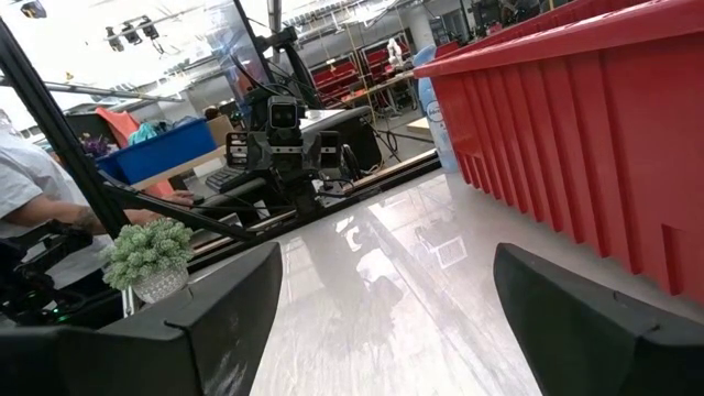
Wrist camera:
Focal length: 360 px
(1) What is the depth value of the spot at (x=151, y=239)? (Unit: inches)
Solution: around 26.8 in
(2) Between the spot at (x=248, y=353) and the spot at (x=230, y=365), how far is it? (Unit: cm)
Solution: around 0.9 cm
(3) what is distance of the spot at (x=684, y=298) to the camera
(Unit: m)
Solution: around 0.260 m
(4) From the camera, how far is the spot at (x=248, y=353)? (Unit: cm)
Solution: around 8.1 cm
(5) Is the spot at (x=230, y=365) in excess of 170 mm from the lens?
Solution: no
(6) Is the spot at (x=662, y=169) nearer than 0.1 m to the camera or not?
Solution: no
